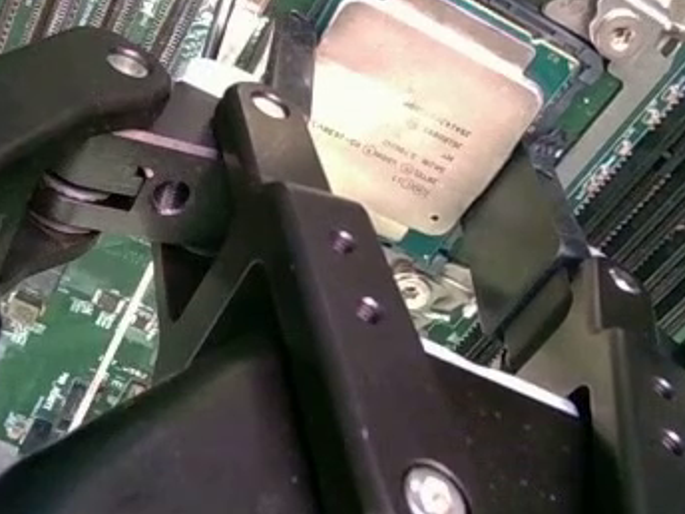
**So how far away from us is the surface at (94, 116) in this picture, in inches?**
Close to 3.7in.

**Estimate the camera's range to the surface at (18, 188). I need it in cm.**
The surface at (18, 188) sits about 8.8cm away.

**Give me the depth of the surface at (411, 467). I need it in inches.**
Approximately 2.6in.

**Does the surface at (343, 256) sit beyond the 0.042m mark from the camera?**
yes

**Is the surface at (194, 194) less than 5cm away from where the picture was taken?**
no

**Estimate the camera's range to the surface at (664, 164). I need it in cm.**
The depth is 15.7cm.

